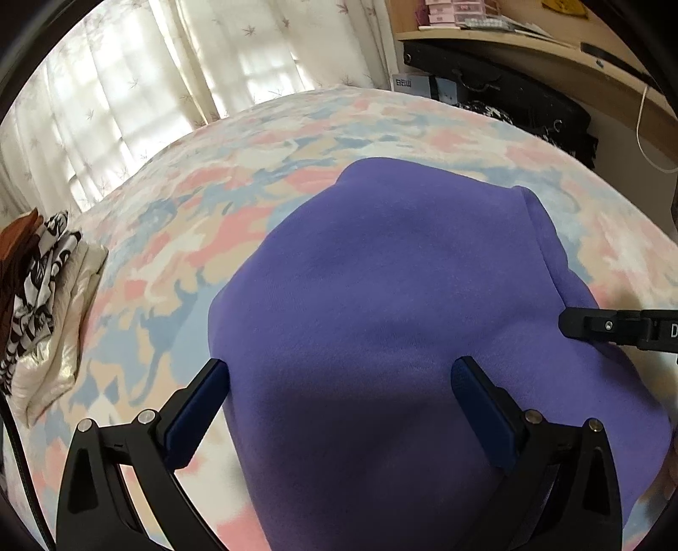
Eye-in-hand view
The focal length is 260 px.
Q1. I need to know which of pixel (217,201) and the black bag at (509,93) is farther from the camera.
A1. black bag at (509,93)

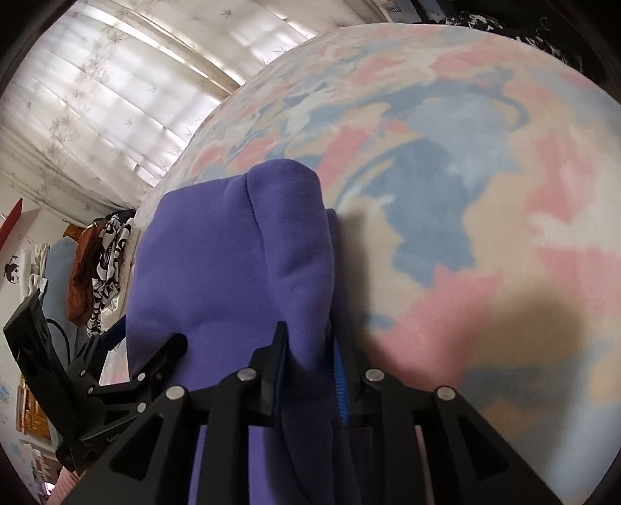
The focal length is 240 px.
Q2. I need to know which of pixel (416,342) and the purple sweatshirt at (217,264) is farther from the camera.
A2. purple sweatshirt at (217,264)

